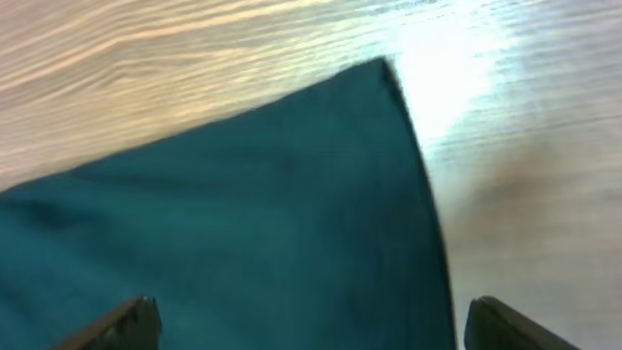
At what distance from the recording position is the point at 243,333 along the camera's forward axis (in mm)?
221

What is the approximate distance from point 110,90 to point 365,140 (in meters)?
0.16

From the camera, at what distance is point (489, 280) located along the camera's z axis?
6.88 inches

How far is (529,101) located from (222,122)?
0.14 m

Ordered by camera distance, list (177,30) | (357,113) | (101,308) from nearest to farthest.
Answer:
1. (357,113)
2. (177,30)
3. (101,308)

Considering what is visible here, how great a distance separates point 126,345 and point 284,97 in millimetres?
142

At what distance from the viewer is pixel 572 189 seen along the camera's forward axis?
0.16 meters

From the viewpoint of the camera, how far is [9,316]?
0.29 meters

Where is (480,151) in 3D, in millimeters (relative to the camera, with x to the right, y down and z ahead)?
(72, -10, 171)

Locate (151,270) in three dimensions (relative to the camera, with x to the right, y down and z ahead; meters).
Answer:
(-0.095, 0.057, 0.240)

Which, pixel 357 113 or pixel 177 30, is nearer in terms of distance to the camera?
pixel 357 113

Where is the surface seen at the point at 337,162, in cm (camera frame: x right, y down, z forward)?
(1.3, -0.6, 19.4)

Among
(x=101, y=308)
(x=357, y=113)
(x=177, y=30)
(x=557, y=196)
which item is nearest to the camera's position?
(x=557, y=196)

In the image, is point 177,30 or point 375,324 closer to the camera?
point 375,324

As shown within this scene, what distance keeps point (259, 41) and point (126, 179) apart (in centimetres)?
11.6

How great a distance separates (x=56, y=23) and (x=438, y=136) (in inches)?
9.41

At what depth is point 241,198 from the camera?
214 mm

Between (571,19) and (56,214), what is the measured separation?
0.990ft

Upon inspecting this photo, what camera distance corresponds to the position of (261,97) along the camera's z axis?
20.5 centimetres

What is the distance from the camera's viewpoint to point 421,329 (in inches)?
7.36

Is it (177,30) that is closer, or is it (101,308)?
(177,30)

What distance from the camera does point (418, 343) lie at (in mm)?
188

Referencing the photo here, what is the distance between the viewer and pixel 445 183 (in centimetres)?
17.7
